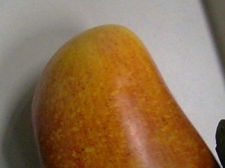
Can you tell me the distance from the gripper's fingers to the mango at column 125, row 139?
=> about 2.3 centimeters
